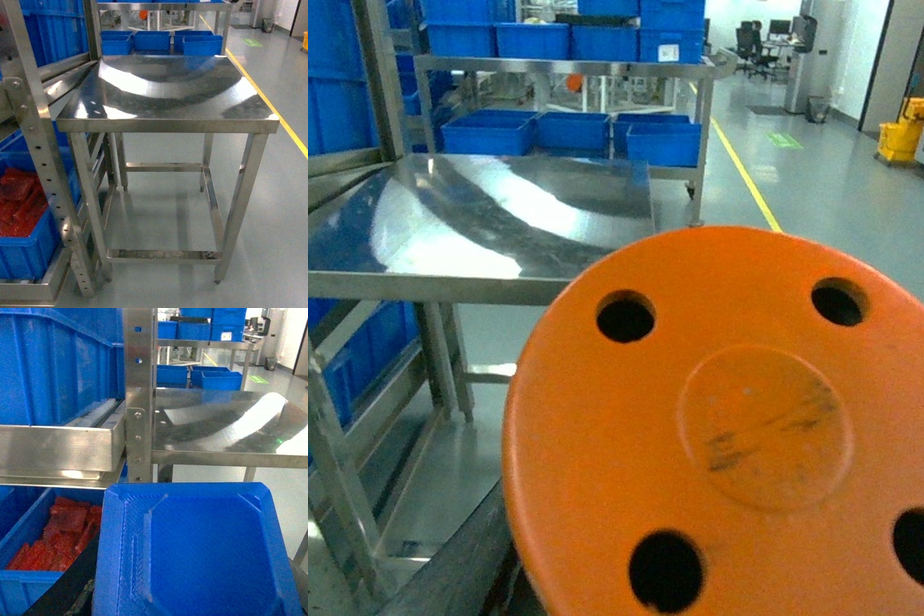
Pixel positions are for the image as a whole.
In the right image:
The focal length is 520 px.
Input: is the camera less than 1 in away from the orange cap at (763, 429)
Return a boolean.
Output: False
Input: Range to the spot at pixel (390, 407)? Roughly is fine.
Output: Roughly 50 in.
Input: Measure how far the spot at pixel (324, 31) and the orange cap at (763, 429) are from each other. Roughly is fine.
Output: Roughly 47 in.
